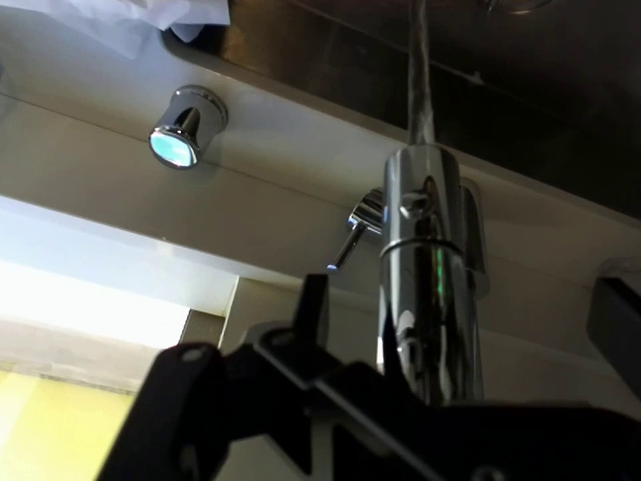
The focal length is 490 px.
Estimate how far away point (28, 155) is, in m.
0.391
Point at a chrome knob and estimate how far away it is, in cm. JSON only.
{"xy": [192, 121], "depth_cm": 38.4}
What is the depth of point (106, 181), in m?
0.406
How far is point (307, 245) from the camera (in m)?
0.451
